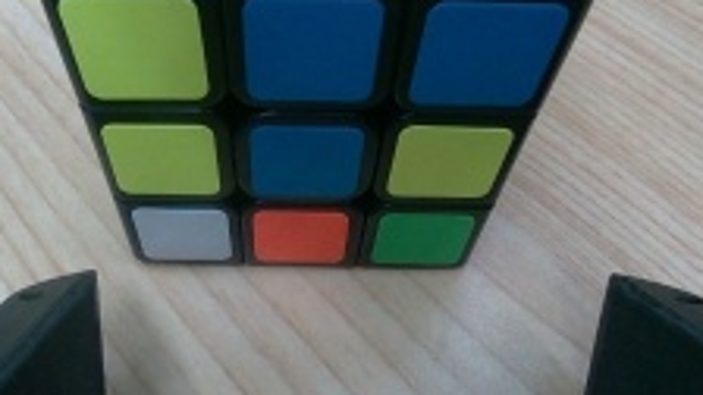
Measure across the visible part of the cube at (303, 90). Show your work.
Actual size: about 4.8 cm
Edge pixels: (76, 90), (547, 90)
Size in the image = 547 - 76 = 471 px
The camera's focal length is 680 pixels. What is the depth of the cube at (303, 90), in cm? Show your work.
Depth = focal length * actual size / size in the image = 680 * 4.8 / 471 = 6.9 cm
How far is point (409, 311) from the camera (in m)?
0.110
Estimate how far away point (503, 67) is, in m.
0.066
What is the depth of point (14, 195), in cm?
12.2
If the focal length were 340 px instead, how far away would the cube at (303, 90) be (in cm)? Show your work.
Depth = focal length * actual size / size in the image = 340 * 4.8 / 471 = 3.5 cm
